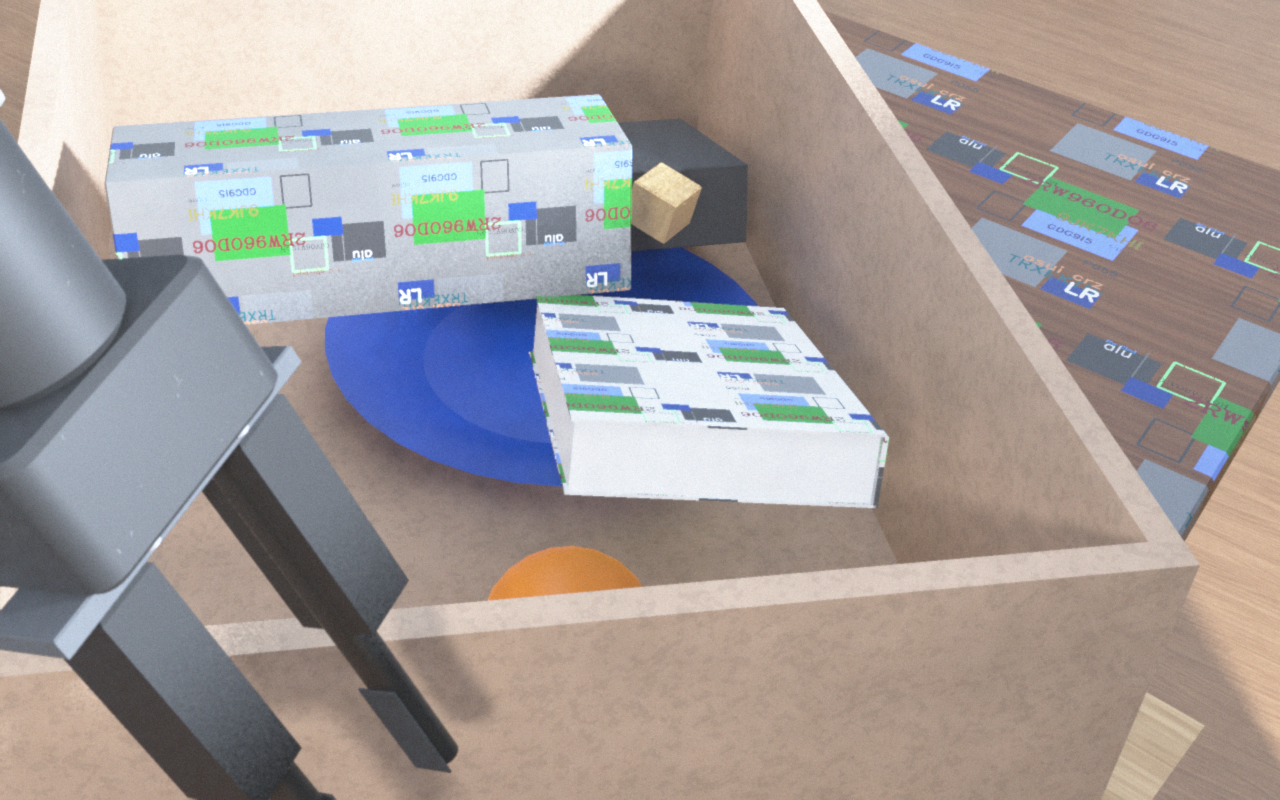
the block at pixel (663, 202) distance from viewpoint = 83.6 centimeters
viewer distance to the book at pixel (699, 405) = 60.5 centimeters
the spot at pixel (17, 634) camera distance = 33.2 centimeters
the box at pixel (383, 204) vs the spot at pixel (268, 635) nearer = The spot at pixel (268, 635)
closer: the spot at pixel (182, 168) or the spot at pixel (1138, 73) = The spot at pixel (182, 168)
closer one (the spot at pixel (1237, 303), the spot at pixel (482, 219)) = The spot at pixel (482, 219)
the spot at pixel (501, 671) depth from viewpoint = 50.4 centimeters
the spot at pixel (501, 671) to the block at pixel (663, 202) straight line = 38.5 centimeters
